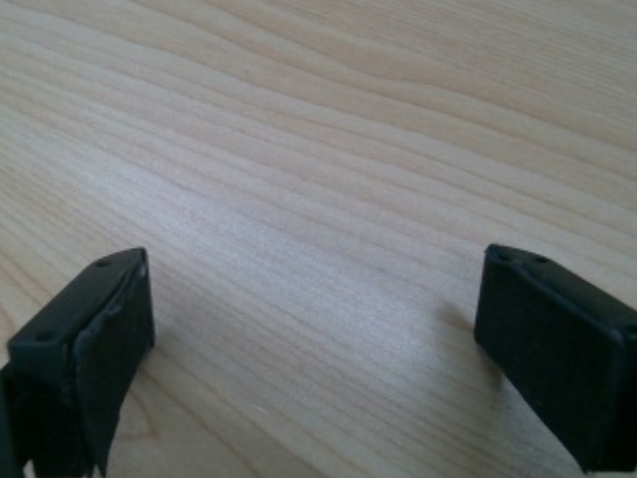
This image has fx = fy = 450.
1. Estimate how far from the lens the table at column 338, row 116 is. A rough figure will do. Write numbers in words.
Fourteen centimetres.
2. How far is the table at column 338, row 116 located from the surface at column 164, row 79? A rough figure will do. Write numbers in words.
Six centimetres.
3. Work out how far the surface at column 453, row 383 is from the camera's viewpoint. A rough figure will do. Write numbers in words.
Eleven centimetres.
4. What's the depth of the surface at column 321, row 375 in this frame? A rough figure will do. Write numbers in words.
Ten centimetres.
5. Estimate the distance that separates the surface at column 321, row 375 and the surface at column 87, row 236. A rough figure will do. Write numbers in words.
Seven centimetres.
